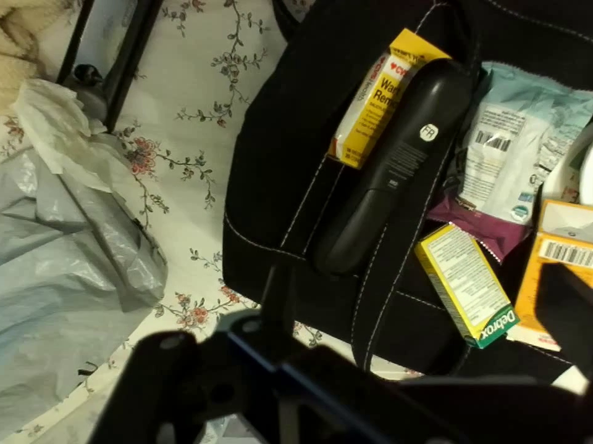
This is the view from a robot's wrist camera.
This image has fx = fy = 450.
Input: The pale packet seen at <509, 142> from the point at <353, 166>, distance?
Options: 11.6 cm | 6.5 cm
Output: 11.6 cm
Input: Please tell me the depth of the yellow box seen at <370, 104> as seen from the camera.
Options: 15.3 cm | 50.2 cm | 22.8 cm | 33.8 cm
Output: 33.8 cm
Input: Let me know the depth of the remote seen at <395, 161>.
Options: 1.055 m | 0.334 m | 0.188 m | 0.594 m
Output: 0.334 m
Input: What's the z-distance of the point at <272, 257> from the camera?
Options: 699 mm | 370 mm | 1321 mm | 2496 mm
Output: 370 mm
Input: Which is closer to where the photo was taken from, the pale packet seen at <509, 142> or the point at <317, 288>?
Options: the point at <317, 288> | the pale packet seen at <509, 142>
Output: the pale packet seen at <509, 142>
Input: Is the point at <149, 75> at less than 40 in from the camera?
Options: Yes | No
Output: Yes
